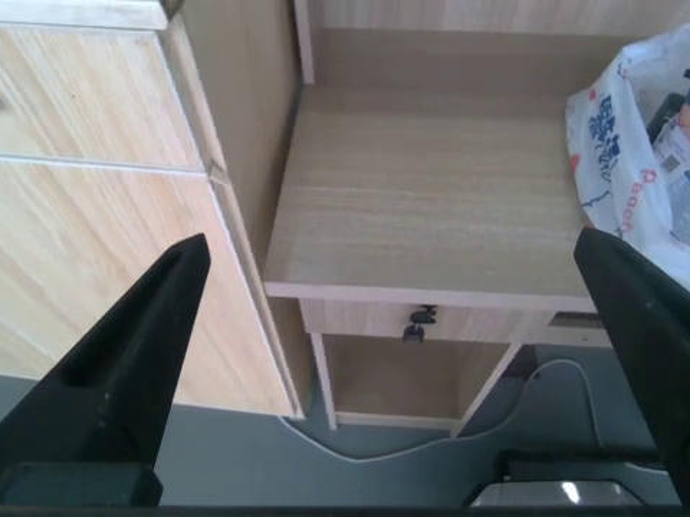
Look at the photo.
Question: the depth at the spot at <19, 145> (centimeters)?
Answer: 42.0

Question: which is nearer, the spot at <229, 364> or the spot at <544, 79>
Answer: spot at <544, 79>

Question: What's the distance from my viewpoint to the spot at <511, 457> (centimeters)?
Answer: 105.1

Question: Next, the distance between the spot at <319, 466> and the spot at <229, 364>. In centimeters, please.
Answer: 39.6

